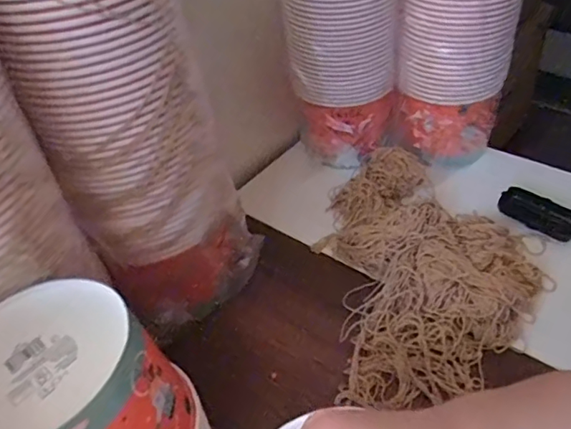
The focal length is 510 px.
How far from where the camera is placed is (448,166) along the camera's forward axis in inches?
31.02

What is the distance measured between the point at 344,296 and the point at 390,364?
111 mm

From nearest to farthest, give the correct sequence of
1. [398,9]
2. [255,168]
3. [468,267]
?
[468,267], [398,9], [255,168]

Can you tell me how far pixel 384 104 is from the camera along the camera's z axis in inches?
28.93

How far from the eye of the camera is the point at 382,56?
0.72m

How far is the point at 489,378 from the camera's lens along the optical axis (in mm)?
561

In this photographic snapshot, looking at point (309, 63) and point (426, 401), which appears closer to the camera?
point (426, 401)

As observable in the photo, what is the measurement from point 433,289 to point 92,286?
36.8cm

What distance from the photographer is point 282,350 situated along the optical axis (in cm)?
61.3

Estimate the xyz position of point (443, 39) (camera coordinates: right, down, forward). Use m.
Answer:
(0.219, -0.242, 0.675)

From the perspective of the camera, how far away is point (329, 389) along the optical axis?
57.0cm

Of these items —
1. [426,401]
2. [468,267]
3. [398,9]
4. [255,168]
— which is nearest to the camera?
[426,401]

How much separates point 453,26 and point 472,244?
290 millimetres

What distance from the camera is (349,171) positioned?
836 millimetres

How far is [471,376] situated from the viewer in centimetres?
55.9

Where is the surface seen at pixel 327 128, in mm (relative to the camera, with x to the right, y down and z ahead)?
(67, -134, 777)

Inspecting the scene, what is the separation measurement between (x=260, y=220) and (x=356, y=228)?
0.547 ft

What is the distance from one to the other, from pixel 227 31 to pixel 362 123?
0.24m

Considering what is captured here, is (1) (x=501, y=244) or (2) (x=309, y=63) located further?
(2) (x=309, y=63)

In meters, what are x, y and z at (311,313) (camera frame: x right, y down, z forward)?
(0.034, 0.123, 0.652)

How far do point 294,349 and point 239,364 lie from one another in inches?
2.55

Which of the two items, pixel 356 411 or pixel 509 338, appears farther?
pixel 509 338

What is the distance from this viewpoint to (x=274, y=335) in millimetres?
628
